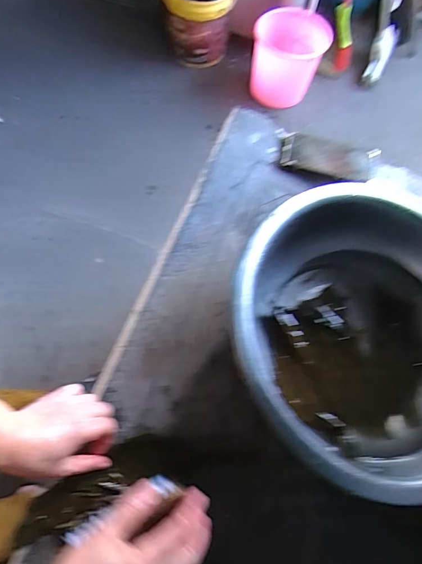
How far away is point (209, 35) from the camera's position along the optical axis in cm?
181.6

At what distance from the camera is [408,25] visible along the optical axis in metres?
2.047

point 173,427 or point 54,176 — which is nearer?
point 173,427

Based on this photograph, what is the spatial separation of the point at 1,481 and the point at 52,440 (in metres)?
0.825

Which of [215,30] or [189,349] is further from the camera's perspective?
[215,30]

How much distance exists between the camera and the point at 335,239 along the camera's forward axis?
1.878 feet

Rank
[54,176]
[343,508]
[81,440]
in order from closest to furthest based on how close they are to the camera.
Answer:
[81,440], [343,508], [54,176]

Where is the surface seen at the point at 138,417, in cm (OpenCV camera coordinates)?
(-9.0, 16.8, 47.5)

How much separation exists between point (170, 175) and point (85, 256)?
22.05 inches

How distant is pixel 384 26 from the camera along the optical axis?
1886 mm

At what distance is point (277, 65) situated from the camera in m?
1.653

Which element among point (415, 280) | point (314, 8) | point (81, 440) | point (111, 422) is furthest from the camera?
point (314, 8)

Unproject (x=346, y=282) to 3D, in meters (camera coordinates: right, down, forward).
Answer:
(0.204, 0.001, 0.592)

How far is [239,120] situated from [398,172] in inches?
11.46

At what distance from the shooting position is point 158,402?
0.488 m

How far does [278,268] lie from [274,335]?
0.095 metres

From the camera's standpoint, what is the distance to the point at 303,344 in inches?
21.47

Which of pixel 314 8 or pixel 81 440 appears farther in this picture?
pixel 314 8

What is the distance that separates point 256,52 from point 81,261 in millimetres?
1124

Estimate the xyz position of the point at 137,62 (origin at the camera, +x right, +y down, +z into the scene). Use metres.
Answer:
(-0.373, -1.102, 1.976)

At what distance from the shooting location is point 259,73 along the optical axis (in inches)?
65.86

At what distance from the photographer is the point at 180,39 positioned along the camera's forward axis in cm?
184.4

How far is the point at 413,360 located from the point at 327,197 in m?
0.262
